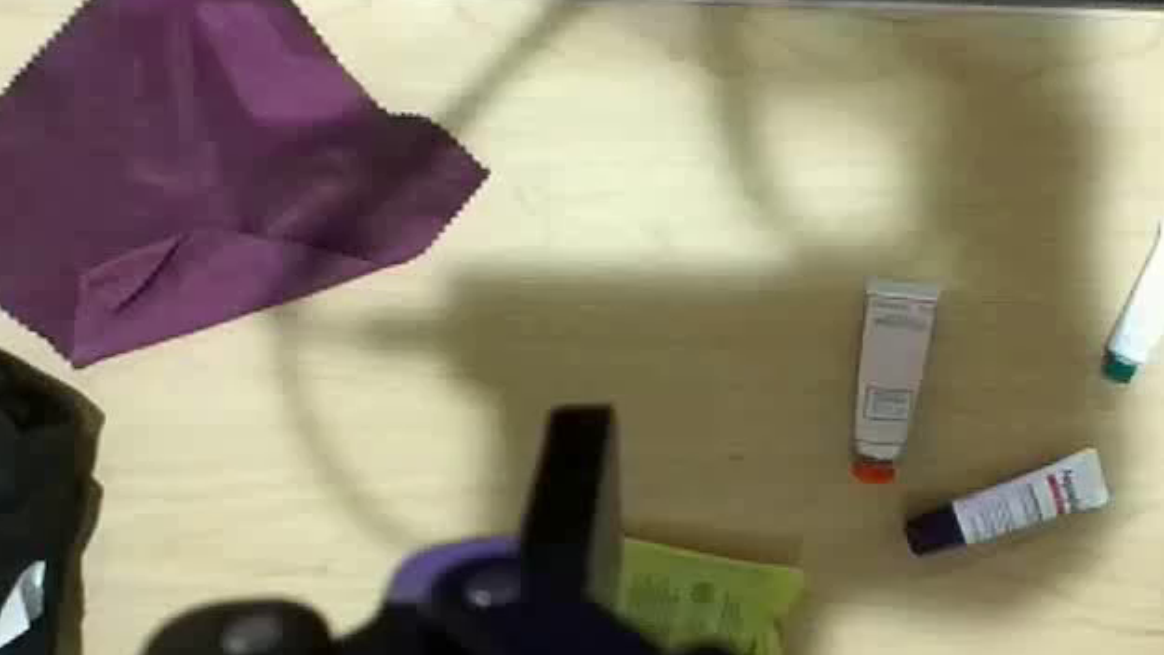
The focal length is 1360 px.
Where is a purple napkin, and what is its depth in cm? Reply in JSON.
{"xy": [179, 155], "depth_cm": 49.9}
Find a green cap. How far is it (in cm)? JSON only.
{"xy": [1120, 369], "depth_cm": 54.1}
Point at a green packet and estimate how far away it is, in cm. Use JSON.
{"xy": [700, 600], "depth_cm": 56.5}
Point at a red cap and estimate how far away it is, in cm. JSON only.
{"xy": [876, 469], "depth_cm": 55.4}
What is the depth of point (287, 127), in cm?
49.1
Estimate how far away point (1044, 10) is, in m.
0.502
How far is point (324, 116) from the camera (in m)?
0.490
